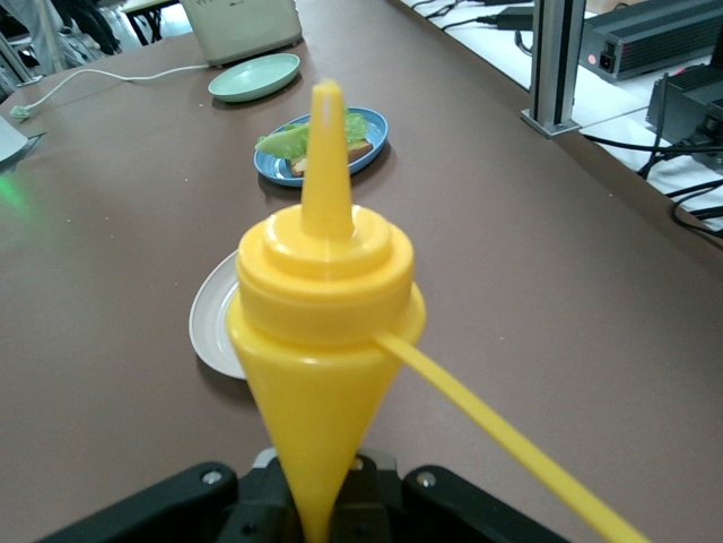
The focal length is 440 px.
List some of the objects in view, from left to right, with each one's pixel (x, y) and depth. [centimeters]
1. white plate: [210, 339]; 41.8 cm
2. white toaster: [225, 31]; 101.1 cm
3. light green plate: [257, 78]; 92.8 cm
4. blue oval plate: [276, 170]; 60.6 cm
5. sandwich with lettuce: [289, 144]; 59.1 cm
6. metal aluminum post: [557, 24]; 47.6 cm
7. black power supply: [629, 42]; 58.6 cm
8. black power supply: [686, 106]; 46.7 cm

